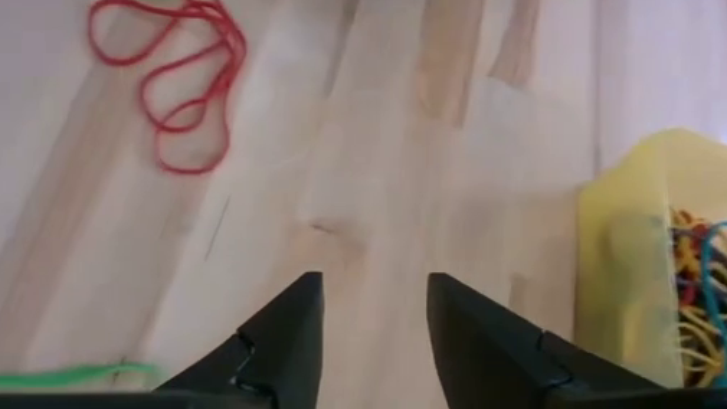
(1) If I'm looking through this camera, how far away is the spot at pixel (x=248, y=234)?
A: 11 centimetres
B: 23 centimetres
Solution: B
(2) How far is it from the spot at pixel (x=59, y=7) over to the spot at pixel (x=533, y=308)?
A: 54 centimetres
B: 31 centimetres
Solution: B
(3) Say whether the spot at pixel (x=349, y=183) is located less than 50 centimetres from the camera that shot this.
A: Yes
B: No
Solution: A
